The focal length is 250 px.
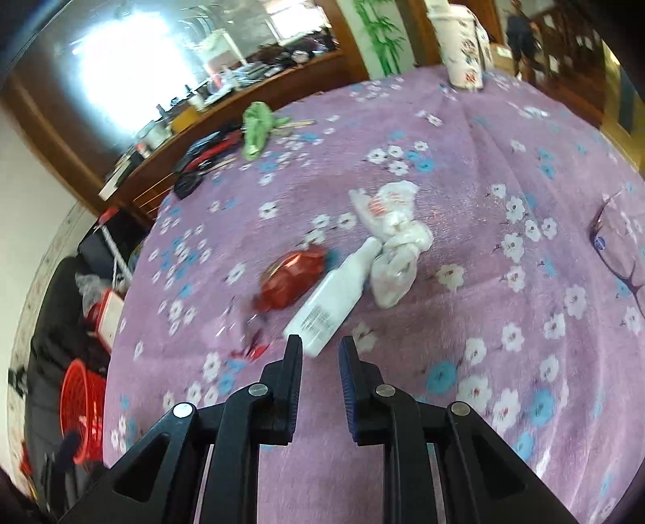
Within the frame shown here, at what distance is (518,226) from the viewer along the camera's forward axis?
0.516 feet

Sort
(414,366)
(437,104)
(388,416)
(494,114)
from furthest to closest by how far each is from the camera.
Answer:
(437,104)
(494,114)
(414,366)
(388,416)

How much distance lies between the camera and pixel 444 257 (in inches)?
6.99

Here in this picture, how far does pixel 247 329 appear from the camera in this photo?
0.21 meters

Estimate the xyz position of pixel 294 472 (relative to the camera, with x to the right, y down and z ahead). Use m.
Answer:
(-0.017, 0.138, 0.136)

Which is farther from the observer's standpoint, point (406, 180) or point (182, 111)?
point (182, 111)

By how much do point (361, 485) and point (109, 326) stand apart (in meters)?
1.05

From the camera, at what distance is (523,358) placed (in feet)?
0.38

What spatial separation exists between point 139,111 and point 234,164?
0.81 meters

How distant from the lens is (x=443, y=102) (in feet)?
0.97

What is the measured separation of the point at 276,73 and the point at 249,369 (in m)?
0.75

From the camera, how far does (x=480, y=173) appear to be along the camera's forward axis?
7.94 inches

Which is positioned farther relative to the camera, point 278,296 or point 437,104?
point 437,104

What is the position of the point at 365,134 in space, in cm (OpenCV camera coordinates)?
(6.8, -20.9, 31.3)

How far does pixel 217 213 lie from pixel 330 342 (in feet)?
0.91

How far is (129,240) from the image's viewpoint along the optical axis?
100.3cm

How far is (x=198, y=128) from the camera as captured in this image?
2.048ft

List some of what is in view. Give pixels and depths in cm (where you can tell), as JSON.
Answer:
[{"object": "green bag", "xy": [258, 127], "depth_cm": 41.6}, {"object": "purple flowered tablecloth", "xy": [504, 403], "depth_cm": 10.8}, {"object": "crumpled white bag", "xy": [397, 242], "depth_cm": 17.1}, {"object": "white floral tub", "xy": [464, 44]}, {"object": "red wrapper", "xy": [292, 278], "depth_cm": 19.1}, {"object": "white plastic bottle", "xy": [335, 294], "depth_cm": 16.9}]
